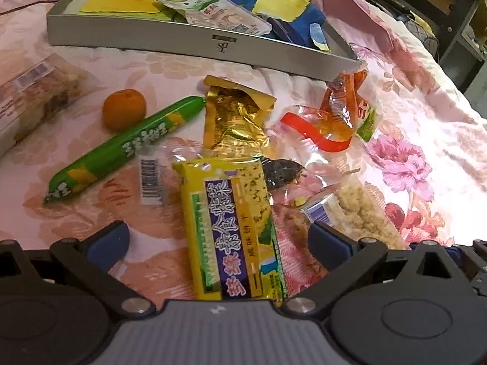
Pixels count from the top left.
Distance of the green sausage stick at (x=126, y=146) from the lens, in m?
0.176
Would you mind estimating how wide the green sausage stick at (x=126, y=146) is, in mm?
18
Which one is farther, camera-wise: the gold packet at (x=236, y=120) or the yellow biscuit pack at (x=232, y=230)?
gold packet
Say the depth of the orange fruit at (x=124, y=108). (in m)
0.189
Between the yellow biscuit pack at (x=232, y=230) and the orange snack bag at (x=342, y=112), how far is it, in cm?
15.2
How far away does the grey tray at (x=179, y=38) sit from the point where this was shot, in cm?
25.5
